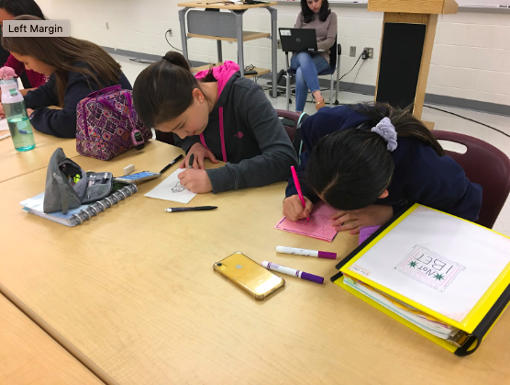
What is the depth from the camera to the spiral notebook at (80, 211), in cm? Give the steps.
Opposite edges: (20, 202), (137, 191)
Real size parallel to the image plane ≈ 33.9 cm
Size in the image = √((137 − 20)² + (202 − 191)²) = 118 px
Focal length ≈ 390 px
Depth = focal length × real size / size in the image = 390 × 33.9 / 118 = 112.0 cm
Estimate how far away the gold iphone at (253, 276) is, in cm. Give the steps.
Opposite edges: (221, 259), (274, 292)
Real size parallel to the image plane ≈ 13.6 cm
Size in the image = √((274 − 221)² + (292 − 259)²) = 62 px
Depth = focal length × real size / size in the image = 390 × 13.6 / 62 = 85.5 cm
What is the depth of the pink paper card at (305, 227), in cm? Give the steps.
Opposite edges: (279, 220), (336, 234)
Real size parallel to the image plane ≈ 15.4 cm
Size in the image = √((336 − 279)² + (234 − 220)²) = 59 px
Depth = focal length × real size / size in the image = 390 × 15.4 / 59 = 101.8 cm
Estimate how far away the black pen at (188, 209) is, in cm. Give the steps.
Opposite edges: (165, 210), (217, 207)
Real size parallel to the image plane ≈ 14.9 cm
Size in the image = √((217 − 165)² + (210 − 207)²) = 52 px
Depth = focal length × real size / size in the image = 390 × 14.9 / 52 = 111.8 cm
